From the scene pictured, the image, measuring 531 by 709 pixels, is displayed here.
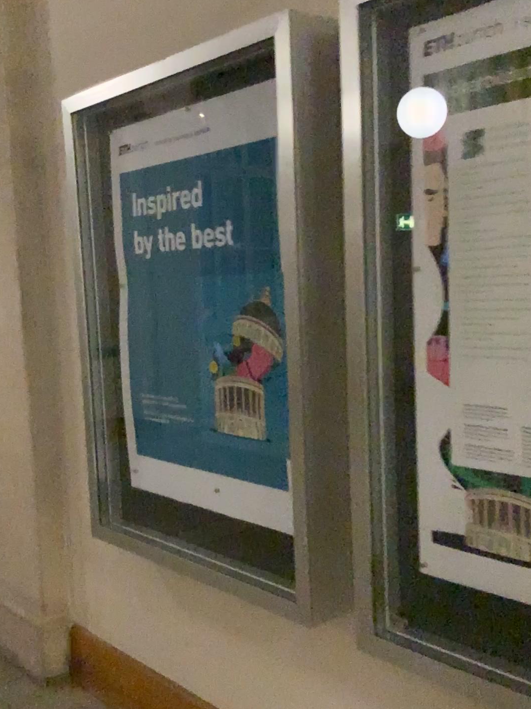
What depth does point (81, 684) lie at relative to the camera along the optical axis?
312 cm

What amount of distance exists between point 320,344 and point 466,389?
1.34 feet

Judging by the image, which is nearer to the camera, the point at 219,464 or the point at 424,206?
the point at 424,206

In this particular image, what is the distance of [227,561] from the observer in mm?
2285

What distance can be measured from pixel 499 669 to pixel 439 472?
16.3 inches

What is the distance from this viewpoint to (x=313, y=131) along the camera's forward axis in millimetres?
1969

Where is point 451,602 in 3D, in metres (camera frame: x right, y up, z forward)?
(0.41, -0.55, 1.76)

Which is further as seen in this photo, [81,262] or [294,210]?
[81,262]

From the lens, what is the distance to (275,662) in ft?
7.69

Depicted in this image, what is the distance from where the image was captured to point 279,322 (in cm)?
209

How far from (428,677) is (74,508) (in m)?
1.74

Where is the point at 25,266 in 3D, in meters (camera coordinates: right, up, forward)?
(-0.98, 0.36, 3.25)

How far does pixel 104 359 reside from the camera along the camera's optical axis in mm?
2694

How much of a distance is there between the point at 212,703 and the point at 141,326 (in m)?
1.25

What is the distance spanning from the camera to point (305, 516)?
2.02 meters

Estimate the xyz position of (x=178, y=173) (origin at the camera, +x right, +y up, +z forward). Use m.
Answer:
(-0.26, 0.54, 2.36)

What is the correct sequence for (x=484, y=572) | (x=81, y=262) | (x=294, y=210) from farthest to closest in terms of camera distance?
(x=81, y=262)
(x=294, y=210)
(x=484, y=572)

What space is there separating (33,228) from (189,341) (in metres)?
1.16

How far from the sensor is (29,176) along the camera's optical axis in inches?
126

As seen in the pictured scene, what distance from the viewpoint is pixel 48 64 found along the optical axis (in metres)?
3.02

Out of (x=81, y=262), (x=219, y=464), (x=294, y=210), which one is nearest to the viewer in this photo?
(x=294, y=210)

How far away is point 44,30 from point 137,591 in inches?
83.8

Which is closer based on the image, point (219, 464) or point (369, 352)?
point (369, 352)
